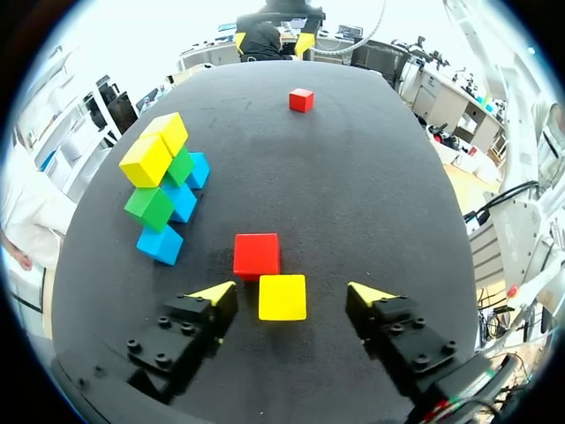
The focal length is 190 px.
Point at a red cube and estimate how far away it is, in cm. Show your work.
Position in the image: (257, 254)
Edge pixels: (233, 257), (280, 257)
Size in the image = 280 - 233 = 47 px
Physical size: about 3.3 cm
Depth = focal length * physical size / size in the image = 190 * 3.3 / 47 = 13.3 cm
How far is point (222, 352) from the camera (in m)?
0.111
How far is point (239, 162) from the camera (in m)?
0.212
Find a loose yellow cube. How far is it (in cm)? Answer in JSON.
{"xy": [282, 298], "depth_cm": 11.0}
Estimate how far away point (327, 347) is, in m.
0.115
